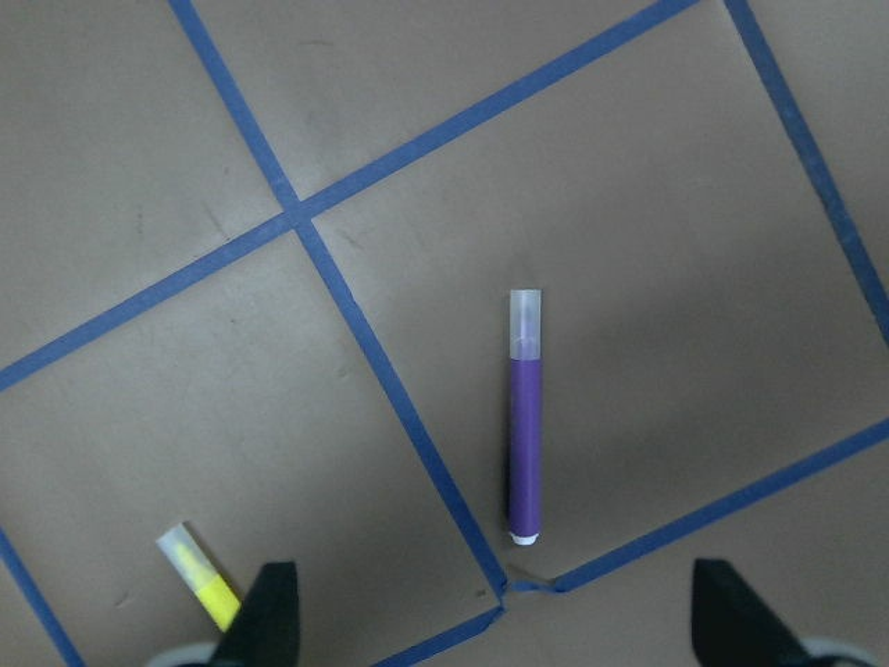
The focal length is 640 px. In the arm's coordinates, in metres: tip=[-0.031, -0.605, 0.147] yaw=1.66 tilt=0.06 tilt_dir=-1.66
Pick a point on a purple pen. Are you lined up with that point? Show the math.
Purple pen: pixel (522, 299)
Where the gripper would land: (491, 426)
Error right in the picture ≈ 0.014 m
Error up in the picture ≈ 0.061 m
Picture right, in the arm's axes = (cos(yaw), sin(yaw)) = (cos(1.66), sin(1.66)) = (-0.089, 0.996)
Picture up, in the arm's axes = (-sin(yaw), cos(yaw)) = (-0.996, -0.089)
Move = error right × picture right + error up × picture up = 0.014 × (-0.089, 0.996) + 0.061 × (-0.996, -0.089) = (-0.062, 0.009) m
New position = tip + move = (-0.031, -0.605) + (-0.062, 0.009) = (-0.093, -0.596) m
Length of the move = √((-0.062)² + 0.009²) = 0.063 m
Lined up (within 0.02 m)? 0.063 ≥ 0.02, so no
